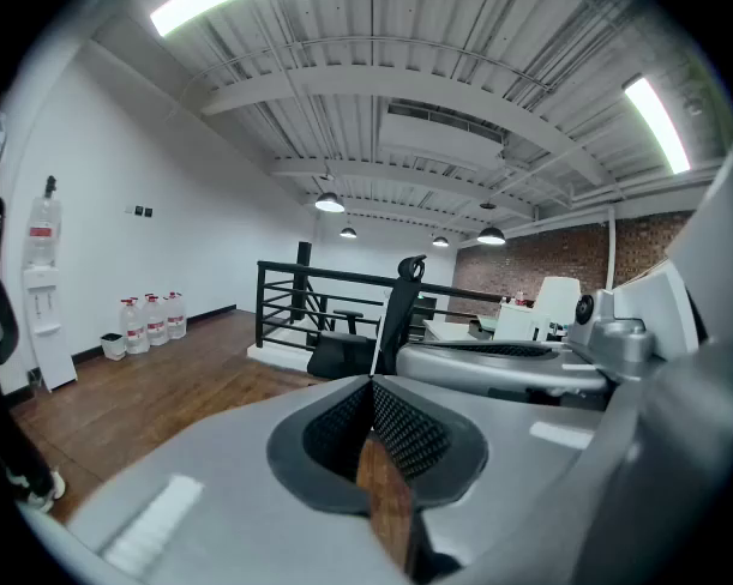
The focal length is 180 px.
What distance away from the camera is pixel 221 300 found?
250.8 cm

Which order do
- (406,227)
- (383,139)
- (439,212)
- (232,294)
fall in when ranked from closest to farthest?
(383,139) → (232,294) → (439,212) → (406,227)

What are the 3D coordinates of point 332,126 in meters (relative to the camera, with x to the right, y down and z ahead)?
(-0.488, -2.405, 2.056)

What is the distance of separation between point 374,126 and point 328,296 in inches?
95.49

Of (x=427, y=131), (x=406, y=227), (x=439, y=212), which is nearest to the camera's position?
(x=427, y=131)

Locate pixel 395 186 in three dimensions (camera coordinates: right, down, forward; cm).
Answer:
(66.2, -245.5, 381.2)

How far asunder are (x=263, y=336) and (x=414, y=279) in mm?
1588

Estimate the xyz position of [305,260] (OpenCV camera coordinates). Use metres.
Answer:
(-0.912, -0.475, 2.610)

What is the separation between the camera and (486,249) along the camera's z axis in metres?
5.000

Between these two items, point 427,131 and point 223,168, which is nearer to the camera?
point 427,131

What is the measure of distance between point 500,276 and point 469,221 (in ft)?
6.459

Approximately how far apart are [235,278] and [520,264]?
19.718 ft

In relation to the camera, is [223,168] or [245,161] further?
[245,161]

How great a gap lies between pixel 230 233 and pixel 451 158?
344.2cm

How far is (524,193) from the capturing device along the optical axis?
264.1 cm

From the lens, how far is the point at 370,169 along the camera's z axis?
2.930m

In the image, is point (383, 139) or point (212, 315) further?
point (212, 315)

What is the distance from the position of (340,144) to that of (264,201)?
5.850ft

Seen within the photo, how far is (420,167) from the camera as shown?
2841mm

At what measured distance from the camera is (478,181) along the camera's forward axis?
2.840 metres

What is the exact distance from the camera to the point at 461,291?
62.32 inches

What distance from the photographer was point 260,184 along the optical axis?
278.7 cm

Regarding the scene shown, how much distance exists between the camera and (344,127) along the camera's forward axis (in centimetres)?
207.6
